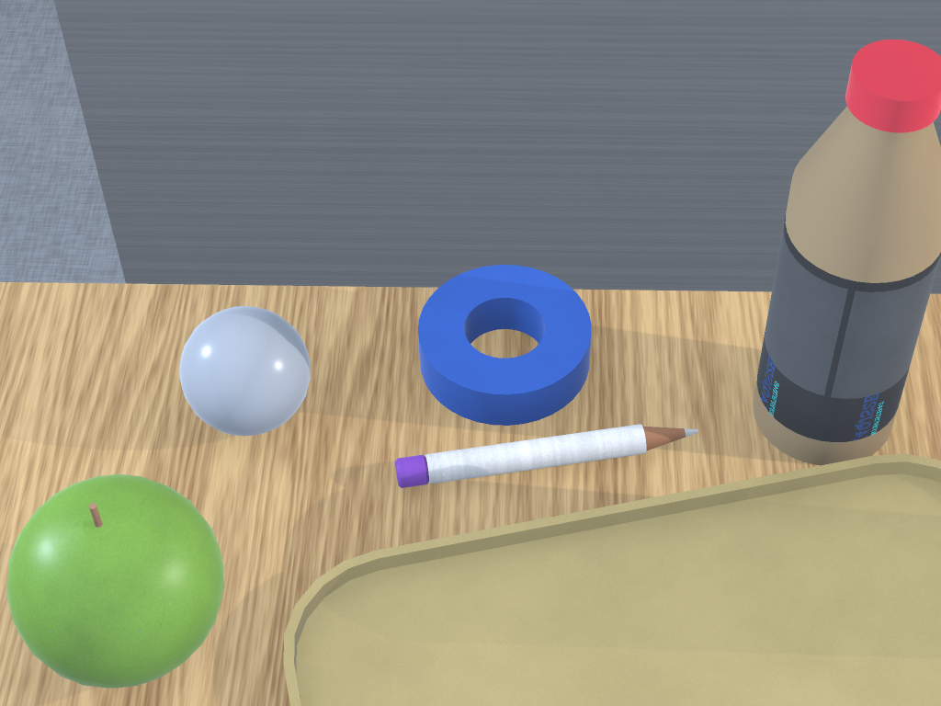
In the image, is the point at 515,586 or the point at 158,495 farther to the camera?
the point at 515,586

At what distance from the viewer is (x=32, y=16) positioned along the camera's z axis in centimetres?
219.4

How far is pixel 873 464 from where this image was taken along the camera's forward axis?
2.043 feet

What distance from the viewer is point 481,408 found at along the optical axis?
64.5 centimetres

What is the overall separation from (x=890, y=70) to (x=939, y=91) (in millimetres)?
17

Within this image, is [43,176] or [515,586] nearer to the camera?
[515,586]

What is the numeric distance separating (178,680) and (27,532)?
76 millimetres

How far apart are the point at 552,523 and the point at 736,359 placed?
116mm

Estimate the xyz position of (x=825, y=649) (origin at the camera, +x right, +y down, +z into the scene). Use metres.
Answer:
(0.123, 0.103, 0.580)

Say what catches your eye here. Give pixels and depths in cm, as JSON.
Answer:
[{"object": "marker", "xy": [533, 454], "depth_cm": 62.9}]

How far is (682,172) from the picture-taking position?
3.473ft

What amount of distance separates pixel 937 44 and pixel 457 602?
542mm

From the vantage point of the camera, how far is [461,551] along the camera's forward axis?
60.7 cm

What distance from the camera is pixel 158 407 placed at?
66.0cm

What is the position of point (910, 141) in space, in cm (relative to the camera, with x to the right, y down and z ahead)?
(14.0, -6.7, 53.0)

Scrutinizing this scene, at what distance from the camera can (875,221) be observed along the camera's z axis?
0.542 m

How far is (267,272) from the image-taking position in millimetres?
1142

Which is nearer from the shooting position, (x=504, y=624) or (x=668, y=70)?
(x=504, y=624)
